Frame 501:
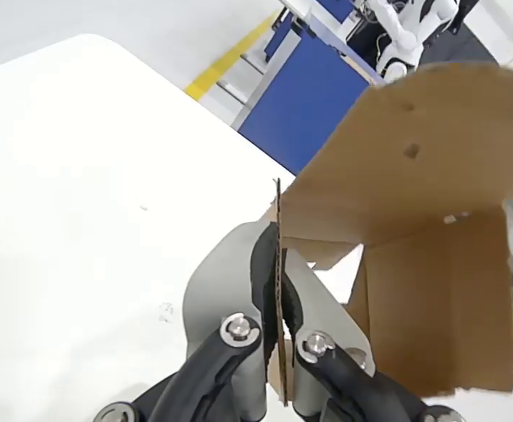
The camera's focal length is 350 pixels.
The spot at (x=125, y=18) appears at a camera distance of 223.7 cm.
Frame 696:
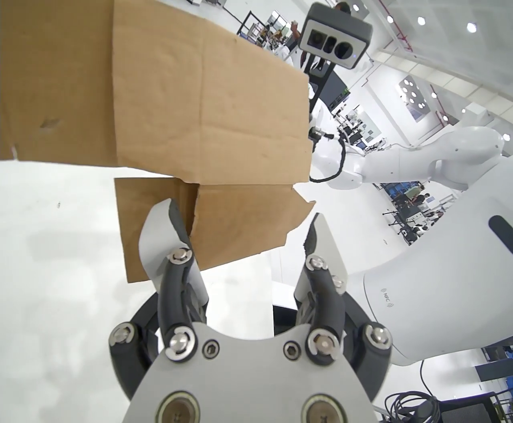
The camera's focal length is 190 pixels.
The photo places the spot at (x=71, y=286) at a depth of 24.7 cm.
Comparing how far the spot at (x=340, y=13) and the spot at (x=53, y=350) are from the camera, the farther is the spot at (x=53, y=350).
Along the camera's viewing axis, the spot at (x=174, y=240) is 9.0 cm out.
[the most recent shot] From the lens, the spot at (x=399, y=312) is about 35.5 cm away.
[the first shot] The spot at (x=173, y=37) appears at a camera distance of 246.5 cm.
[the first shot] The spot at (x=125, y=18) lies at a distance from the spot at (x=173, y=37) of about 33.1 cm.
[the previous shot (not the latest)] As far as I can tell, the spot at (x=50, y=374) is 25.9 cm from the camera.
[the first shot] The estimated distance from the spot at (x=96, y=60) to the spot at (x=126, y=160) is 20.7 cm.
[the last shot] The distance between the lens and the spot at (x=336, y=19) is 16.3 cm.
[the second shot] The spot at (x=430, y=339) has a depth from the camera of 32.1 cm.
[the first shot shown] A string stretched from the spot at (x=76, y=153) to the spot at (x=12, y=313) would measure 20.9 cm.
